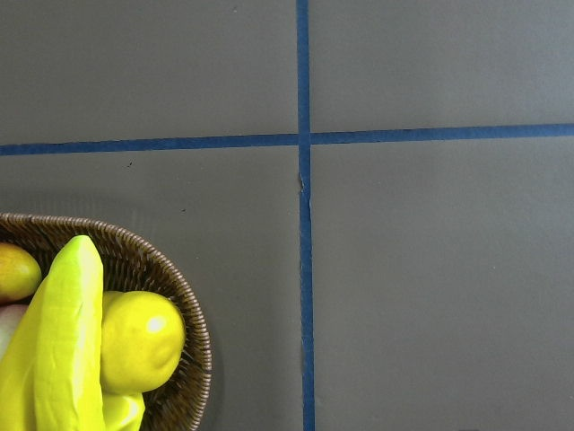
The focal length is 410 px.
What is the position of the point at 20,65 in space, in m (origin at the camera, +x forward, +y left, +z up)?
(0.385, 0.250, 0.138)

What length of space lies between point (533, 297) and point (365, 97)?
0.718ft

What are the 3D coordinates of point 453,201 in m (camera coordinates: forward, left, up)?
(0.350, -0.139, 0.011)

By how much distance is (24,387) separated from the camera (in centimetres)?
27.8

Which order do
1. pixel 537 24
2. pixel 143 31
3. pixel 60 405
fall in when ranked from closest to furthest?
pixel 60 405 → pixel 537 24 → pixel 143 31

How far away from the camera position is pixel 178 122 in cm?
37.2

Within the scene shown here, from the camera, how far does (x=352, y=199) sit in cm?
35.8

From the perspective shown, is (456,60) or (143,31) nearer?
(456,60)

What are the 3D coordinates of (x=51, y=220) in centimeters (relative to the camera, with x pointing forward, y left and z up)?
(33.4, 19.1, -0.5)

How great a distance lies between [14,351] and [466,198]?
0.365 meters

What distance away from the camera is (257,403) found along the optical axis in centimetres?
36.8

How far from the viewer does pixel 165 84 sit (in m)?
0.372

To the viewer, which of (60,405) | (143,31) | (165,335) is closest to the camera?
(60,405)

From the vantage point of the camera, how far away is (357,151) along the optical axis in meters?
0.357

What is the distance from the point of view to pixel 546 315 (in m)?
0.345

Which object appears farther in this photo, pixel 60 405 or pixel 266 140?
pixel 266 140

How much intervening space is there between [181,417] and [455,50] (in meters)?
0.381

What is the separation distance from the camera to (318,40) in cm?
35.8

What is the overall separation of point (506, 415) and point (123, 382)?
312mm

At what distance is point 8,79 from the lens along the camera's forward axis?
1.269ft

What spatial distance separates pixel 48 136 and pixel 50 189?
0.049 m

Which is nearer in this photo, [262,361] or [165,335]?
[165,335]

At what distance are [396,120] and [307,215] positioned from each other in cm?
11.1
